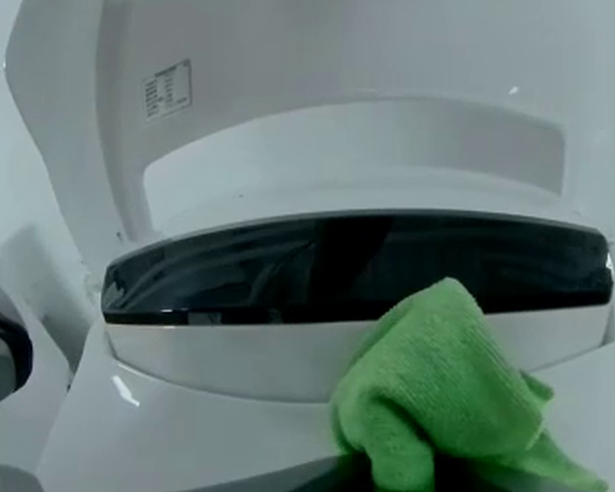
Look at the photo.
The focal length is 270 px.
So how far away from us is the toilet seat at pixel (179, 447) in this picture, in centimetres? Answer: ~11.4 centimetres
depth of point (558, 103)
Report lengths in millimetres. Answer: ~122 millimetres
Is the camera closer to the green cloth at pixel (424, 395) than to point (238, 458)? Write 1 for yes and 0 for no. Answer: 1
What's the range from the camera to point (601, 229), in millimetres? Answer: ~101 millimetres
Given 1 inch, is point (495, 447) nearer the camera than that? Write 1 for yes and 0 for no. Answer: 0
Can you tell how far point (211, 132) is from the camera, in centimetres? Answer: ~19.5 centimetres
